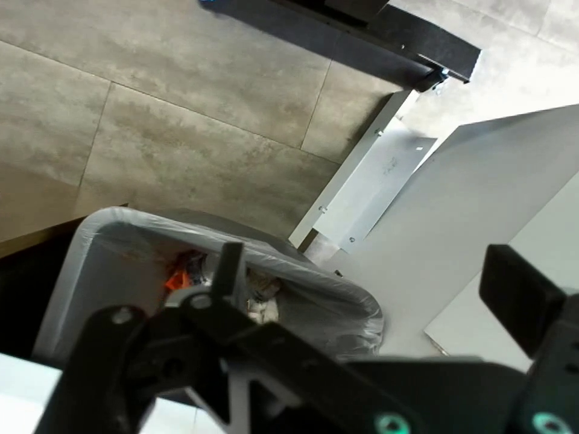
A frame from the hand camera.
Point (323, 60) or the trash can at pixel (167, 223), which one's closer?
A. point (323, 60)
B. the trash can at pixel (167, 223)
B

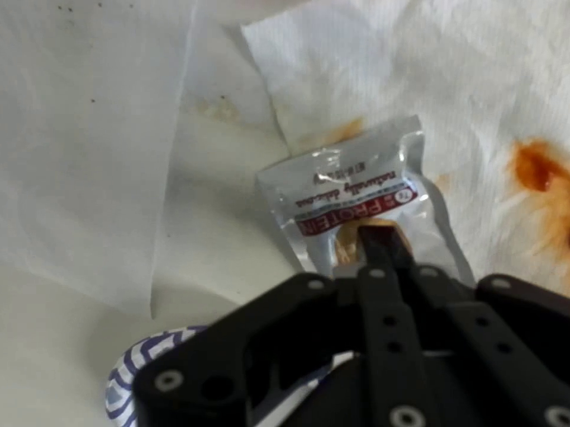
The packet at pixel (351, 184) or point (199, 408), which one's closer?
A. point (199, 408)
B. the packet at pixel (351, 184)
A

